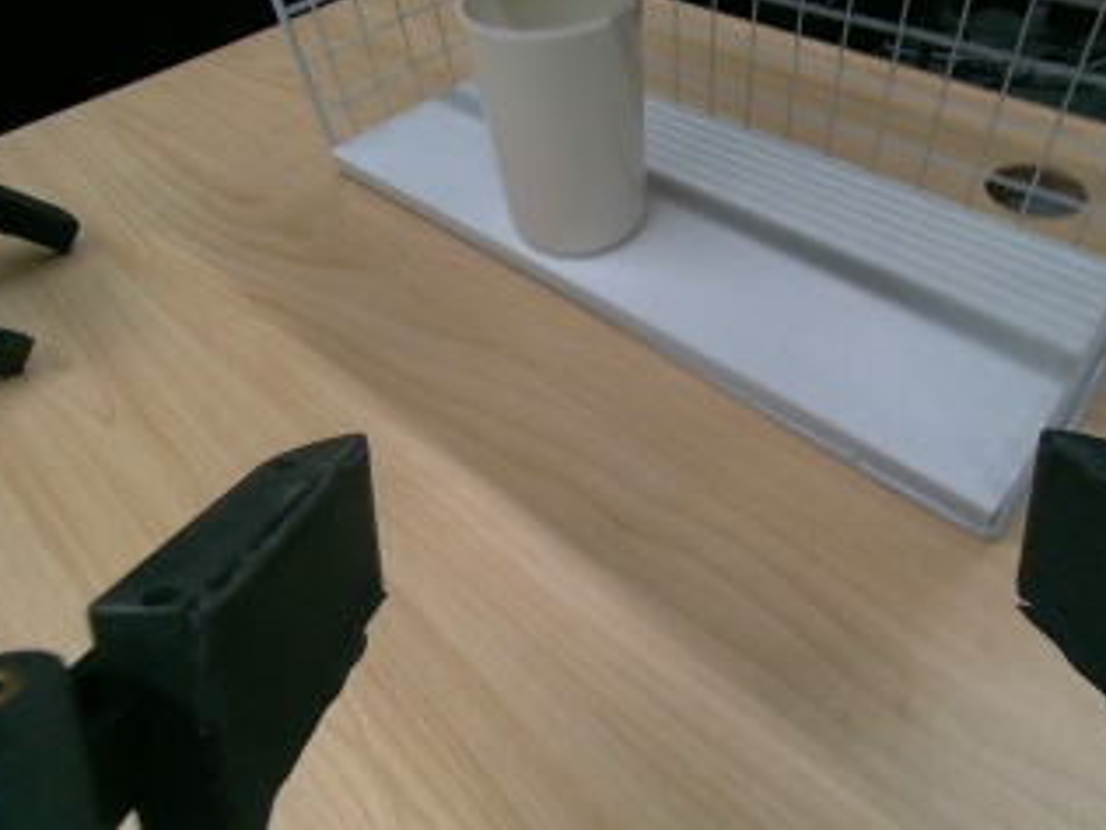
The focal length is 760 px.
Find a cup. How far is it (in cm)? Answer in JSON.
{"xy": [561, 110], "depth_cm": 29.0}
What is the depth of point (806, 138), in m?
0.43
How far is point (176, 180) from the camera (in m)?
0.45
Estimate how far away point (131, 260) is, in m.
0.40
